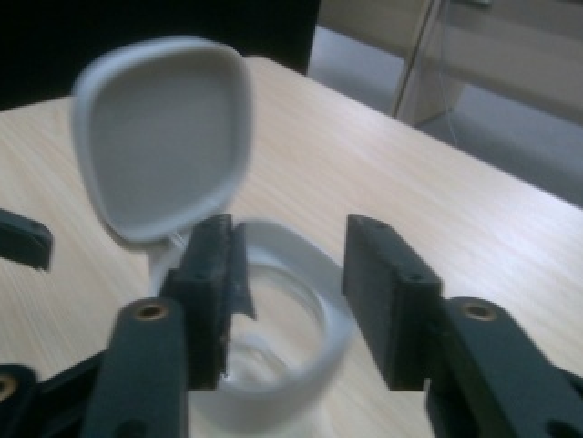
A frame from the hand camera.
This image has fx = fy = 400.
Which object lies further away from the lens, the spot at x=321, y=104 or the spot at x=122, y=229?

spot at x=321, y=104

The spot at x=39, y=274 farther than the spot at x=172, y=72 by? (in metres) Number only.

0.132

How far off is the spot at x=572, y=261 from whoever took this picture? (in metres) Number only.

0.362

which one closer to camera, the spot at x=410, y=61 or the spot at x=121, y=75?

spot at x=121, y=75

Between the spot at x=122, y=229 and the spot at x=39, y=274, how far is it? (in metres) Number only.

0.167

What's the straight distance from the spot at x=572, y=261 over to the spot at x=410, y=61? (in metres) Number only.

1.564

